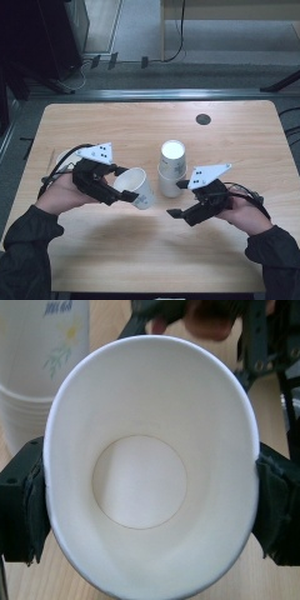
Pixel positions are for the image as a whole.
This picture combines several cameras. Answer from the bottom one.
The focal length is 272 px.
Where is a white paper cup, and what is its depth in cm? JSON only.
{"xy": [150, 469], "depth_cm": 14.8}
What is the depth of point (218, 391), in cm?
9.3
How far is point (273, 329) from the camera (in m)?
0.18
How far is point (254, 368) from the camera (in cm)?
17.6
